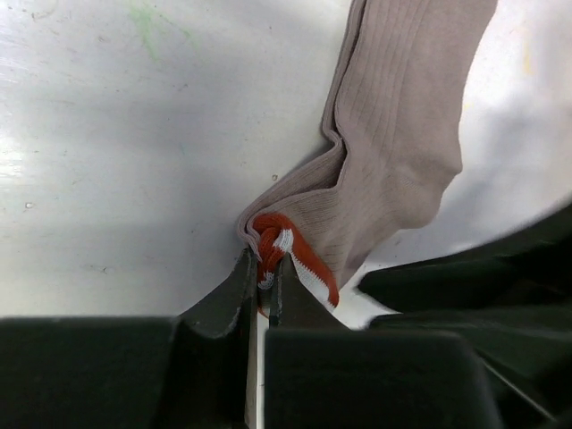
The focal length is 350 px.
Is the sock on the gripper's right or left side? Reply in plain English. Should be right.
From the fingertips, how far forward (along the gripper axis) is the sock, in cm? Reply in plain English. The sock is 6.7cm ahead.
